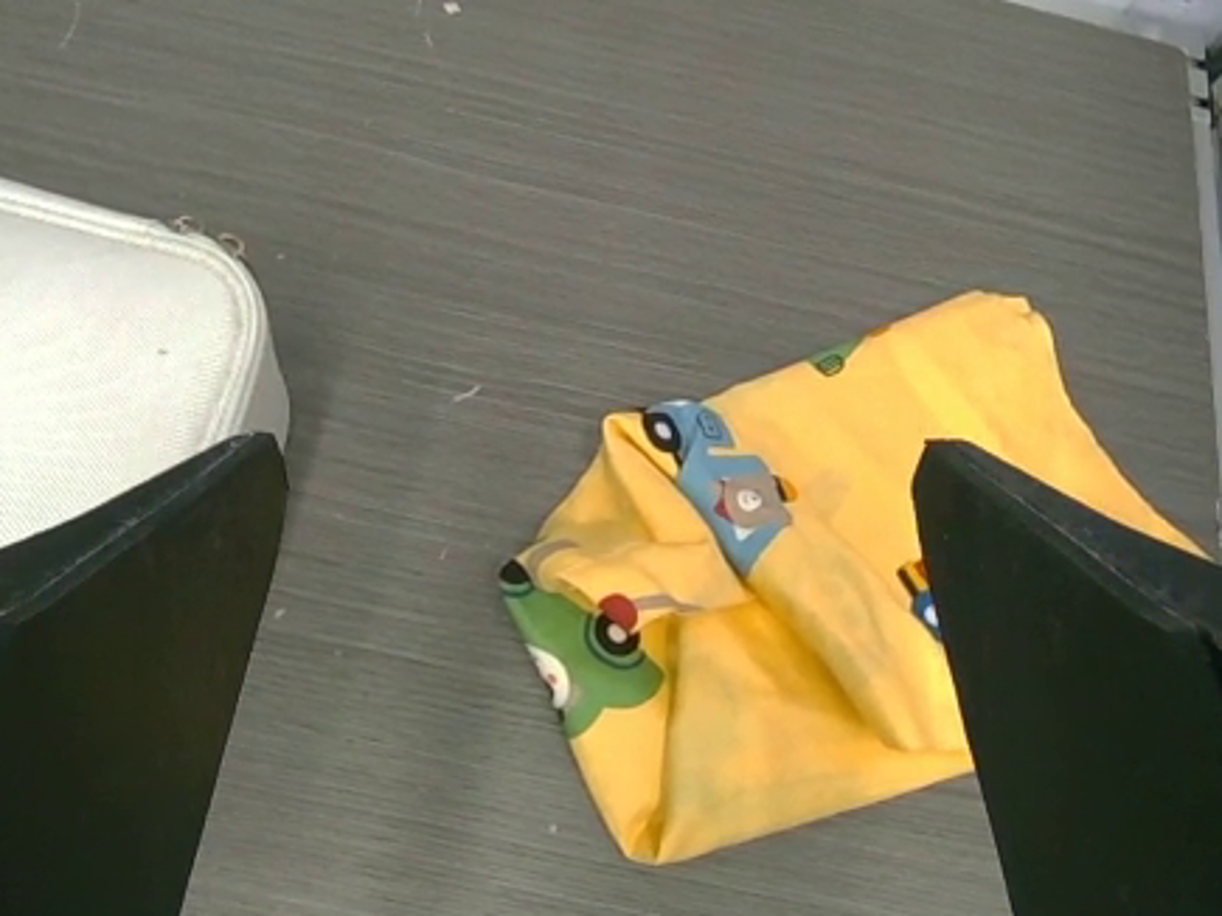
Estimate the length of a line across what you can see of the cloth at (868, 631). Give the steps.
Real size ≈ 16.6 cm
Opposite edges: (781, 372), (920, 785)
Size in the image = √((920 − 781)² + (785 − 372)²) = 436 px
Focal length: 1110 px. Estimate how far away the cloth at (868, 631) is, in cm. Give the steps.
Distance = focal length × real size ÷ size in the image = 1110 × 16.6 ÷ 436 = 42.3 cm
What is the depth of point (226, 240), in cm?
47.3
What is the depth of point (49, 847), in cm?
8.9
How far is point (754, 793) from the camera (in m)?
0.378
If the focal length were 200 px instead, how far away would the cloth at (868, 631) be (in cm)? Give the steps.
Distance = focal length × real size ÷ size in the image = 200 × 16.6 ÷ 436 = 7.6 cm
